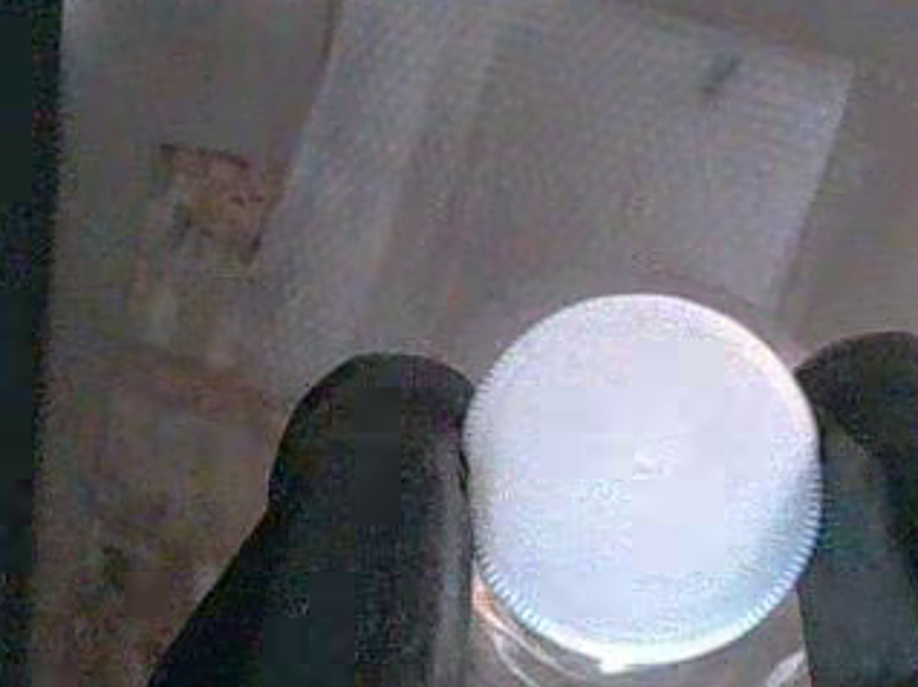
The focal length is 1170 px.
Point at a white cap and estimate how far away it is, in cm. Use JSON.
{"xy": [645, 454], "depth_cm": 9.0}
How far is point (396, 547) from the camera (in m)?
0.07
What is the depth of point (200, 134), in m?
0.75
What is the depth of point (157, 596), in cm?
81.2
